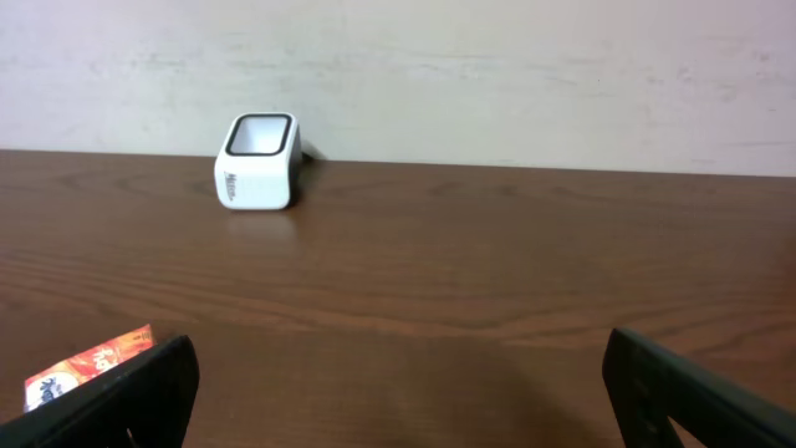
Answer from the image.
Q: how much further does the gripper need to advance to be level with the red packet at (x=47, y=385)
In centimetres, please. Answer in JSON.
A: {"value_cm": 10.8}
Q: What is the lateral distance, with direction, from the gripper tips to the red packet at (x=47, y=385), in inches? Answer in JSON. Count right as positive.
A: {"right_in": -8.4}
